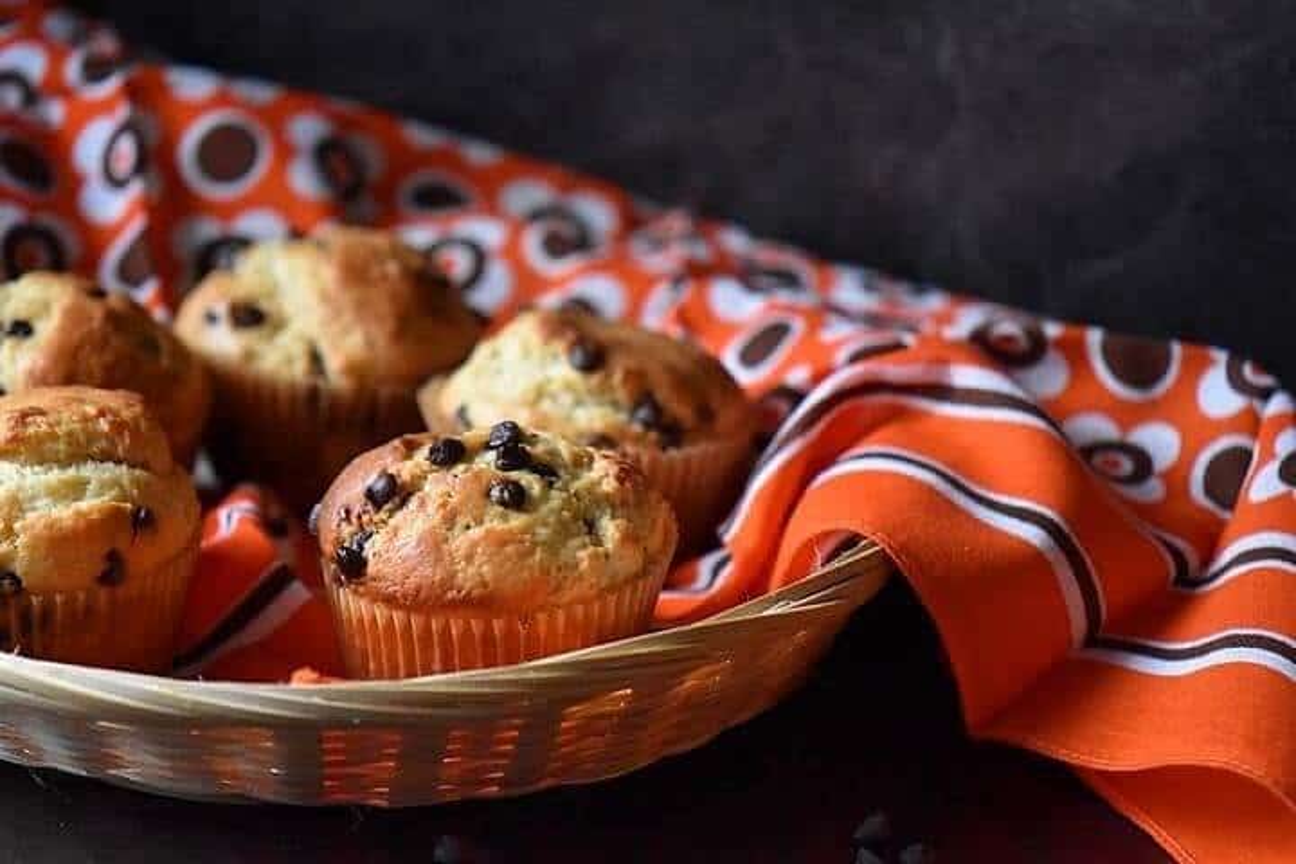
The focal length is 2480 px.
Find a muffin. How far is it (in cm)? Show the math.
Position in the image: (486, 549)
Opposite edges: (324, 567), (674, 531)
Span in pixels = √((674 − 324)² + (567 − 531)²) = 352 px
Actual span ≈ 7.2 cm
Distance = focal length × actual span ÷ span in pixels = 2480 × 7.2 ÷ 352 = 50.7 cm
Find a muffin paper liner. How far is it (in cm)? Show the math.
Position in the image: (483, 630)
Opposite edges: (339, 641), (648, 616)
Span in pixels = √((648 − 339)² + (641 − 616)²) = 310 px
Actual span ≈ 6.3 cm
Distance = focal length × actual span ÷ span in pixels = 2480 × 6.3 ÷ 310 = 50.4 cm
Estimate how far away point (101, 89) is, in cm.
70.1
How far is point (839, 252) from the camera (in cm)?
73.7
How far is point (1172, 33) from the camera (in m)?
0.621
